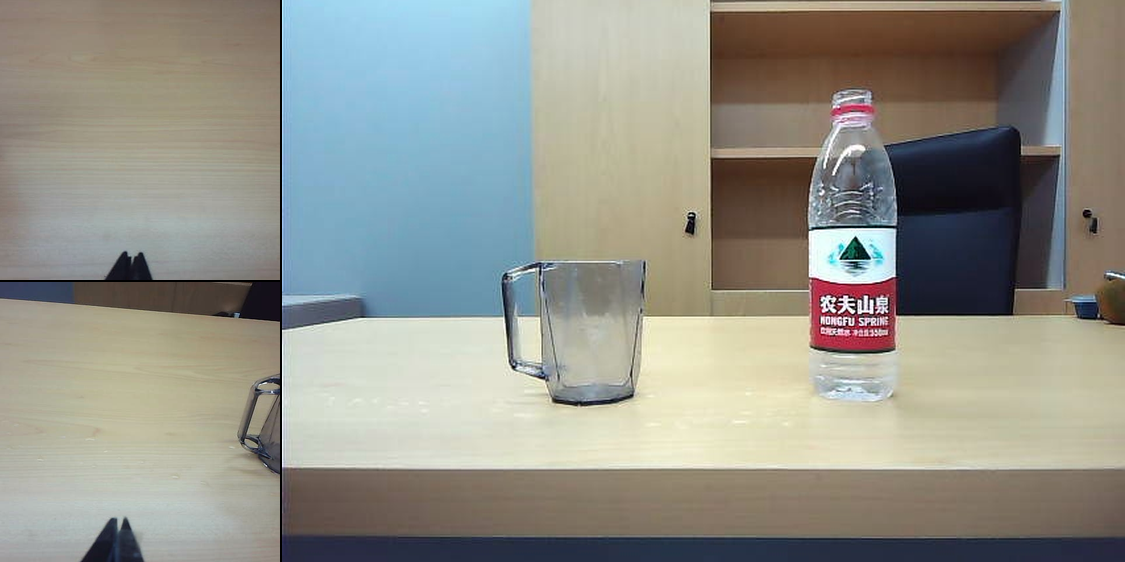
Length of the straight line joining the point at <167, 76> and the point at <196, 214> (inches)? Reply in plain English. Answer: Somewhere around 9.7 inches.
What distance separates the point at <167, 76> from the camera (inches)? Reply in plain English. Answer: Somewhere near 17.4 inches.
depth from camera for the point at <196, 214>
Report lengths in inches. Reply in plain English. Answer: It's 9.7 inches away.
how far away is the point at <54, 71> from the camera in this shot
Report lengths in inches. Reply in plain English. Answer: Roughly 18.3 inches from the viewpoint.
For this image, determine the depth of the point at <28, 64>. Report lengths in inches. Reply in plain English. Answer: Roughly 19.0 inches.
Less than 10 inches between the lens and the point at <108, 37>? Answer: no
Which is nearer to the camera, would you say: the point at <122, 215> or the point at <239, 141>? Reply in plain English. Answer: Looks like the point at <122, 215>.
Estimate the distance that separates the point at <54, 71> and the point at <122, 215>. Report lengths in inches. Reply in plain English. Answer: My estimate is 11.5 inches.
